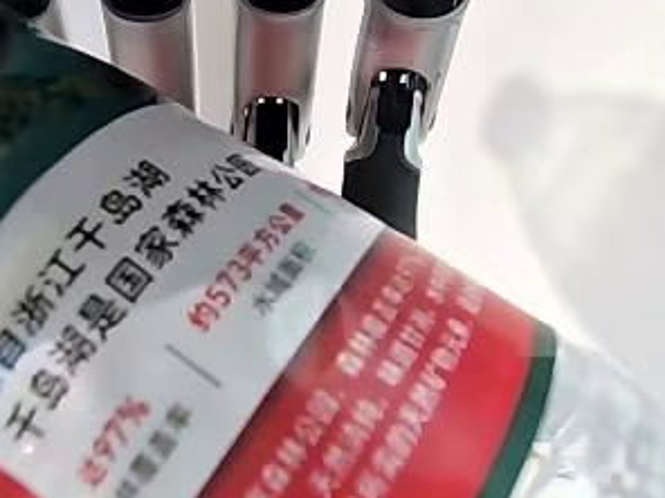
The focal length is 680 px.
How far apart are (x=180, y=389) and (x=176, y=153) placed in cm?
2.8

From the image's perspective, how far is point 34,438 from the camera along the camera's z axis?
6.8cm

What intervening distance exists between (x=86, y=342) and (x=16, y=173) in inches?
0.86

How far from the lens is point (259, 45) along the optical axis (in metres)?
0.12

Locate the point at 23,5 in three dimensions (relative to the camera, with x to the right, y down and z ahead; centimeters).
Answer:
(-2.9, -2.3, 5.8)

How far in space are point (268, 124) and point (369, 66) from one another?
0.02 metres

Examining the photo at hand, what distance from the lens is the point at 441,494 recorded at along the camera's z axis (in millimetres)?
72

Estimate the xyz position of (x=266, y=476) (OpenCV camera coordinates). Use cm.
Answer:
(-0.7, 2.2, 7.0)

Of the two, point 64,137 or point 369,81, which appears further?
point 369,81

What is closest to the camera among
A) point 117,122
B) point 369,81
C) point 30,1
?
point 30,1

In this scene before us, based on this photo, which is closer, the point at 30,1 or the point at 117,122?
the point at 30,1

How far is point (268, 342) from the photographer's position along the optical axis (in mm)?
72

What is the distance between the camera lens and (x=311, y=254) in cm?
7.8

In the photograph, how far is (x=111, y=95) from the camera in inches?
3.24

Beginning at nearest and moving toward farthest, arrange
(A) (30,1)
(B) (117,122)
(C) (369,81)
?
(A) (30,1) < (B) (117,122) < (C) (369,81)

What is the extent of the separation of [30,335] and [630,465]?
63 mm

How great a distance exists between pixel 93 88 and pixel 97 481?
0.152ft

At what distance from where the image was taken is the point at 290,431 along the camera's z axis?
7.1cm

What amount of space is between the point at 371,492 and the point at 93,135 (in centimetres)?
5.0

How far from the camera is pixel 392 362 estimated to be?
7.4cm

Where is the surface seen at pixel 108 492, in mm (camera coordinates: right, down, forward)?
(-22, 24, 68)

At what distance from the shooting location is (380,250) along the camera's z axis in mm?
81
